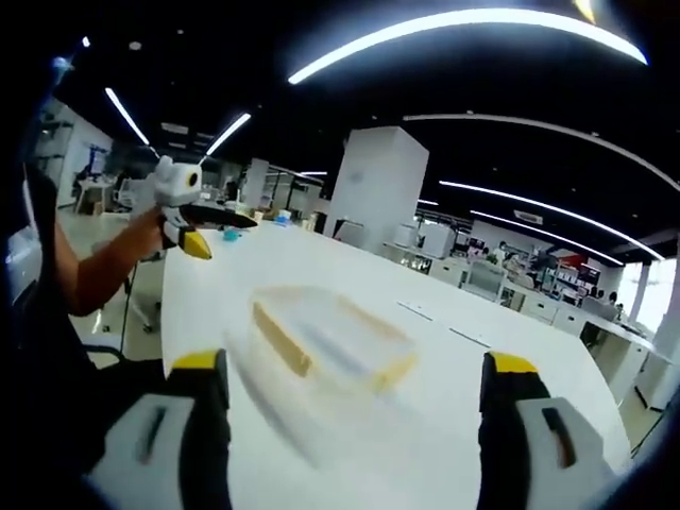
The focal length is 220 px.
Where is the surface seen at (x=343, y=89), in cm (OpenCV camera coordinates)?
(-11.5, -244.6, 257.3)

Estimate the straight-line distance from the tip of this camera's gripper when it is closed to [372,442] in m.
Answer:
0.132

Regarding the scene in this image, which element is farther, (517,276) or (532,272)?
(532,272)

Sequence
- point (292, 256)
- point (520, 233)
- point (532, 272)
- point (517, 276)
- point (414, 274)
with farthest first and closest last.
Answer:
point (520, 233), point (532, 272), point (517, 276), point (414, 274), point (292, 256)

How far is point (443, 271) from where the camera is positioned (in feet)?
7.942

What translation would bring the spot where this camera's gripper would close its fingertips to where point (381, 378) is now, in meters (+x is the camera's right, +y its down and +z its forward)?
(0.015, 0.048, 0.043)

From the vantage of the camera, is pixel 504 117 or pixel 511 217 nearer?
pixel 504 117

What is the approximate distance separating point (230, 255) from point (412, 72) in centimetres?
271.5

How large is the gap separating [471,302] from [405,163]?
3092mm

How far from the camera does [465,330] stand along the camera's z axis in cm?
51.1

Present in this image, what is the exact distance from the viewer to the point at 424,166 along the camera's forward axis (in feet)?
12.450

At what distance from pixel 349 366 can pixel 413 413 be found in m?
0.116

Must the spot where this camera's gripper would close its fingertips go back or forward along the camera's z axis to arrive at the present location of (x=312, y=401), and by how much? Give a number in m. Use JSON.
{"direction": "forward", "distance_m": 0.081}

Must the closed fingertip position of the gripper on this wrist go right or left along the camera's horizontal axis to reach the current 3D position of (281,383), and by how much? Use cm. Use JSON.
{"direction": "left", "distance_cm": 9.3}

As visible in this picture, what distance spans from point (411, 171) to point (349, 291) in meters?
3.482

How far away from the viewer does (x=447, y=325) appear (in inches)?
20.72

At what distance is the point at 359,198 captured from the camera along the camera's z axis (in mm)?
3442

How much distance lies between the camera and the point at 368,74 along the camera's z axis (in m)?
2.123

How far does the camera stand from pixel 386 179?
10.339ft

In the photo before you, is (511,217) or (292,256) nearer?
(292,256)

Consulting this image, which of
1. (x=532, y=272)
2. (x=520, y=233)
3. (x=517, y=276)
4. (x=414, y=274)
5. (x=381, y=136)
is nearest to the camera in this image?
(x=414, y=274)

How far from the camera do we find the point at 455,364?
0.344 m

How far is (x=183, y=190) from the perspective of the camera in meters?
0.259

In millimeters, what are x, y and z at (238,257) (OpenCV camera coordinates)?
(-354, -2, 639)

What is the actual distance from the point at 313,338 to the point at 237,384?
16.3 centimetres

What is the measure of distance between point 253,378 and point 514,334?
726mm

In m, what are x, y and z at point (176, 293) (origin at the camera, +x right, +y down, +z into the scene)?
(-0.321, 0.065, 0.316)
